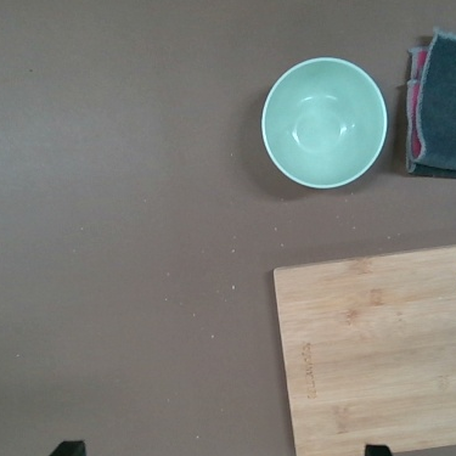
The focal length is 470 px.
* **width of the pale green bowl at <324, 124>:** 11.9 cm
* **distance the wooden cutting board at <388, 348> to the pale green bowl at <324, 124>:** 25.6 cm
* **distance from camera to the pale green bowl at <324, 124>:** 48.8 cm
